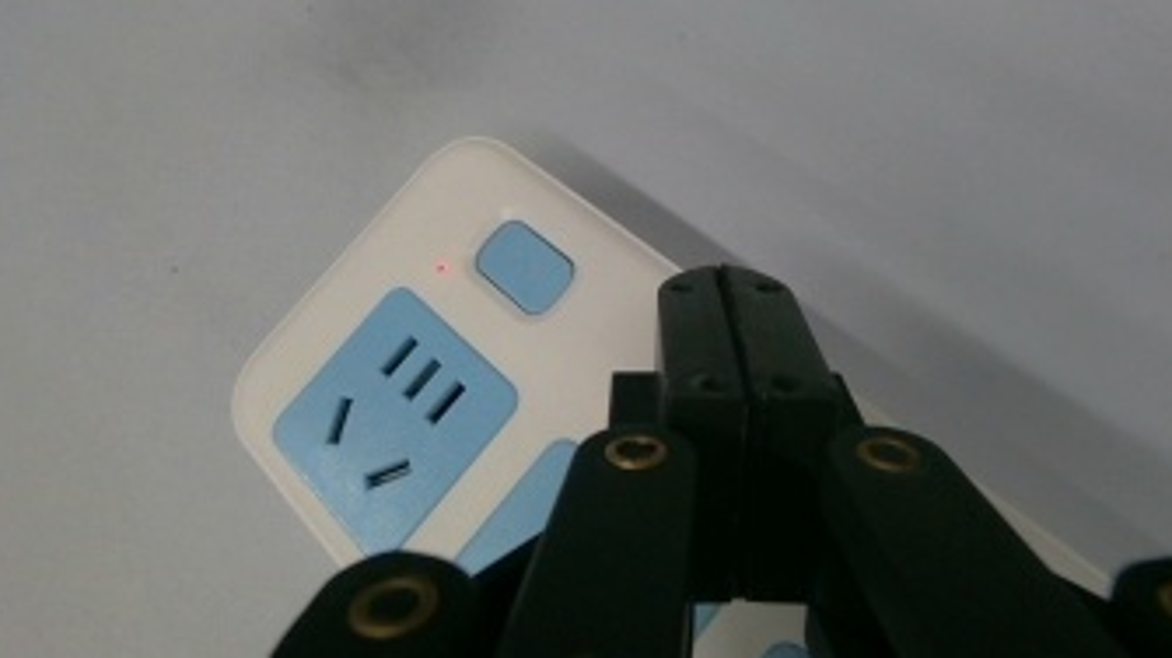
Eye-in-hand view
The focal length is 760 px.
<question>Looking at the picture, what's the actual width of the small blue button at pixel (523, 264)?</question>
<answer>About 11mm.</answer>
